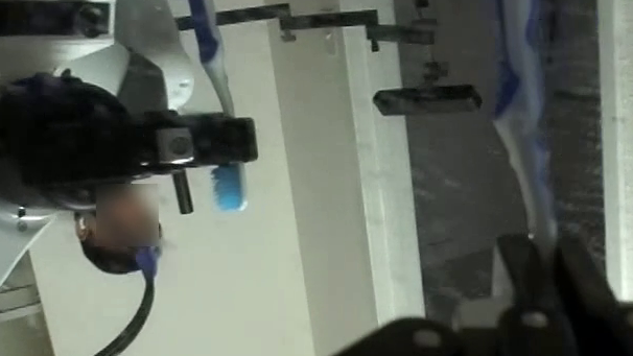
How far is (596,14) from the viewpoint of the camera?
107.6cm

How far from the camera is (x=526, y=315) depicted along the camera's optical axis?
0.407 ft

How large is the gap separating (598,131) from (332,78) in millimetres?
1262

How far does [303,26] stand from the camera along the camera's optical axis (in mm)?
1592

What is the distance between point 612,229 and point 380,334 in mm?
1096

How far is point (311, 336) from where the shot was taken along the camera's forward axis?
2.75 metres

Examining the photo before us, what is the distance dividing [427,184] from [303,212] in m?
0.54

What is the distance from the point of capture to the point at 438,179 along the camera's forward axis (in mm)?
2300

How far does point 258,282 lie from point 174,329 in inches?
12.24

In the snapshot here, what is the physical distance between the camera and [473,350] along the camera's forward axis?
0.12m

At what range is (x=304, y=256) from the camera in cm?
271.8

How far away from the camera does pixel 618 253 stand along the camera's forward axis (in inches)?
43.91

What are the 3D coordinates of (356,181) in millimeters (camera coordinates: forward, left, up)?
(2327, -125, -10)

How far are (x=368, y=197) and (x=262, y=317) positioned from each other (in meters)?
0.66

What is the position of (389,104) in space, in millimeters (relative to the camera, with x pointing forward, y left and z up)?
(1236, -119, 118)

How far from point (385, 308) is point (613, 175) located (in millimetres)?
1385

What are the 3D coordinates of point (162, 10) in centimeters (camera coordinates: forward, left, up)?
(103.8, 19.7, 21.7)

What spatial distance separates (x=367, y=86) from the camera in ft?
7.10
